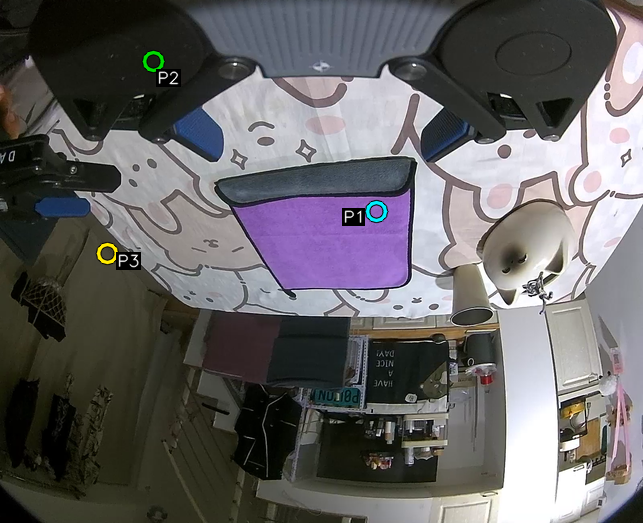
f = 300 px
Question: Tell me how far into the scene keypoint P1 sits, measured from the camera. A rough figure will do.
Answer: Along the camera's viewing axis, keypoint P1 is 0.46 m out.

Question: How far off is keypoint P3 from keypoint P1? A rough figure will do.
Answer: Keypoint P1 and keypoint P3 sit about 2.83 m from each other.

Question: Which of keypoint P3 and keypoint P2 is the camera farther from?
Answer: Of keypoint P3 and keypoint P2, the more distant from the viewpoint is keypoint P3.

